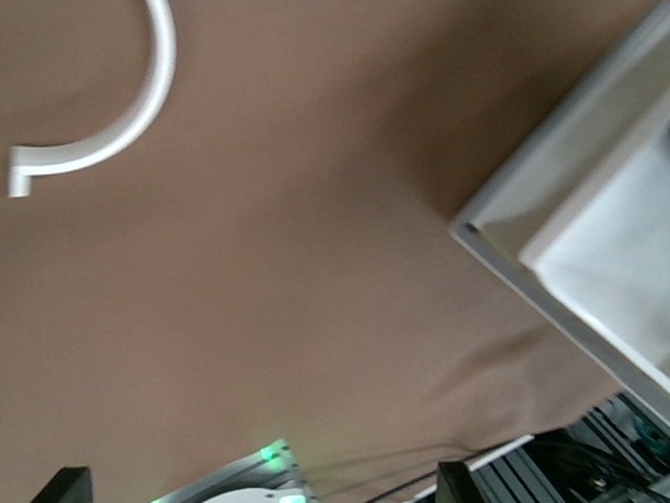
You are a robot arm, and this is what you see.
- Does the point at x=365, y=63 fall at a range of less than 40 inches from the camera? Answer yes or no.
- yes
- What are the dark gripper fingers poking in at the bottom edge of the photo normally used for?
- Gripping and holding objects
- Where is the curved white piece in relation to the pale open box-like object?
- The curved white piece is to the left of the pale open box-like object.
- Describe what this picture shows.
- A brown surface with a curved white piece at the upper left, a pale box-like object with a grey rim at the right, and dark gripper parts, grey metal pieces and a green glow along the bottom.
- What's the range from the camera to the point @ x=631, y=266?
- around 17.0 inches
